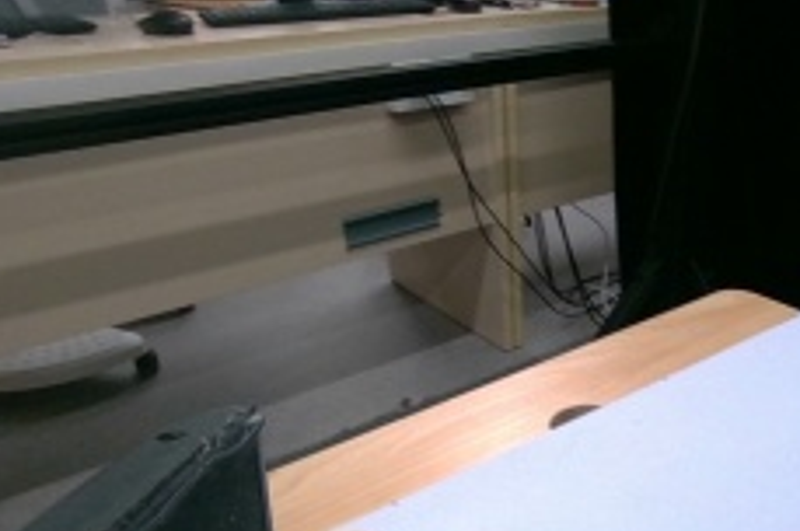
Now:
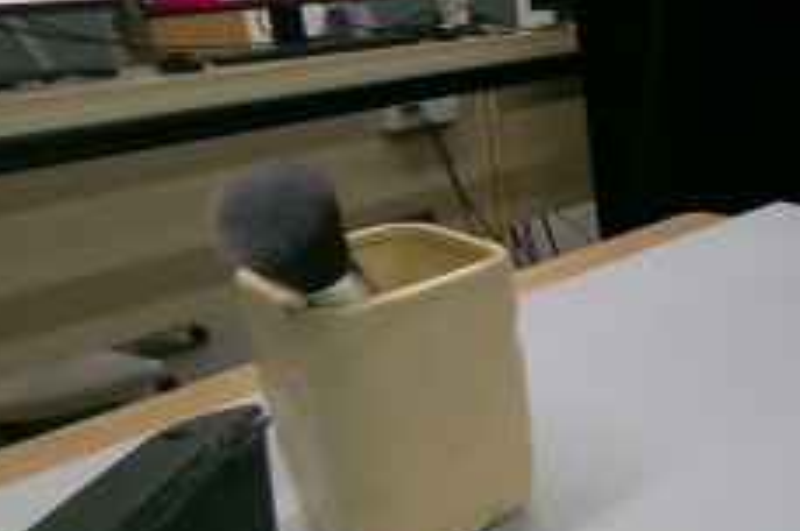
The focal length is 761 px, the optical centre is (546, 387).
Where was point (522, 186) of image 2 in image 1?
[537, 175]
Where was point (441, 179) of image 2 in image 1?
[449, 166]
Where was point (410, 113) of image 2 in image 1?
[418, 98]
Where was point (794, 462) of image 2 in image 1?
out of view
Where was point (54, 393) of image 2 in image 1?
[24, 367]
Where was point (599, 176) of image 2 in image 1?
[621, 178]
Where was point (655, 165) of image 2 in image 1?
[683, 172]
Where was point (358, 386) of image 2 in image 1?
out of view
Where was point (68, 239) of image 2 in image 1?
[33, 220]
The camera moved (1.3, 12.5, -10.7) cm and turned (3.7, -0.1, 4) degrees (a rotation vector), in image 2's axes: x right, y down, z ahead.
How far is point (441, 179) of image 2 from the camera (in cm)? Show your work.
Same point in image 1: (449, 166)
Lens distortion: small
Without the rotation = (449, 166) rotated by (-3.7, 0.1, -4) degrees = (439, 225)
Parallax in y = 225 - 179 = 46 px
Pixels from centre = 225 - 387 = -162 px
Depth = (focal length · move down - pixels from centre · move ahead) / parallax = (761 · 12.5 - (-162) · (-10.7)) / 46 = (9512.5 - 1733.4) / 46 = 7779.1 / 46 = 169.1 cm
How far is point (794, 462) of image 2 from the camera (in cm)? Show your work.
Same point in image 1: out of view, so can't triangulate
Depth by eye ≈ 33.5 cm
